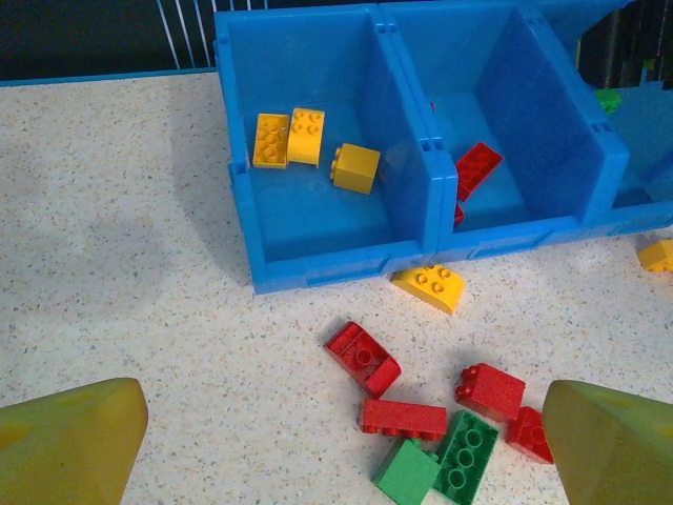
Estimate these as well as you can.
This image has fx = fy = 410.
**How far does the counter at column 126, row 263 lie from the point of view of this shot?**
14.6 in.

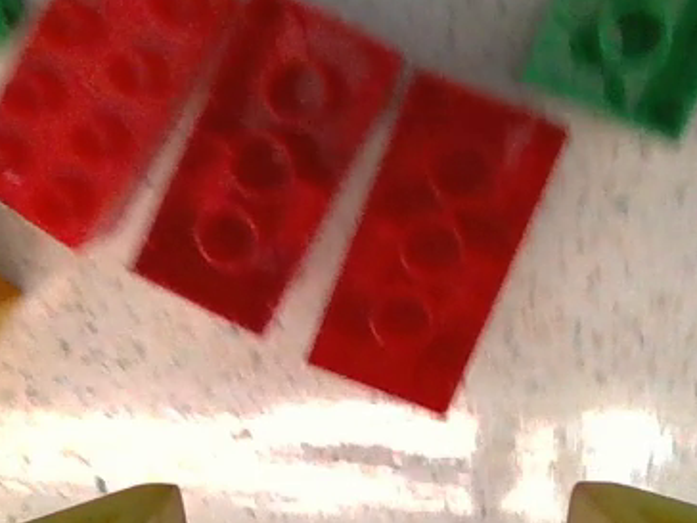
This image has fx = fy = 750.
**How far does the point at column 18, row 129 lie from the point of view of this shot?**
6.1 in.

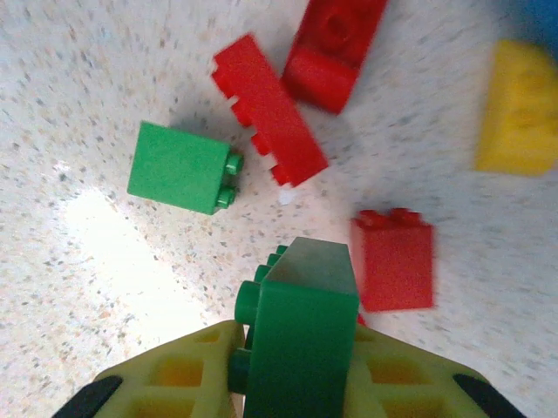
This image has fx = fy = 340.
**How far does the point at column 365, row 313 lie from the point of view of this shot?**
7.3 in.

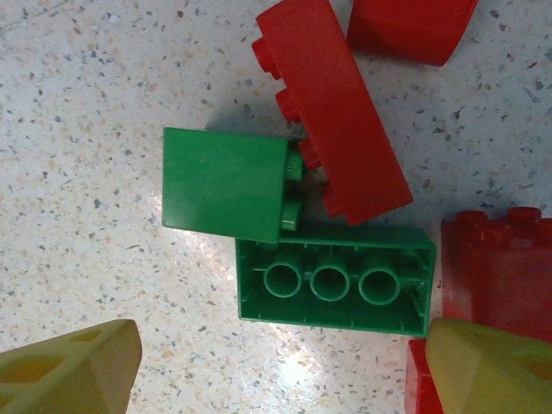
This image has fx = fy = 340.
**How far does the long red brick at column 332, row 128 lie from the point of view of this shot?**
3.6 in.

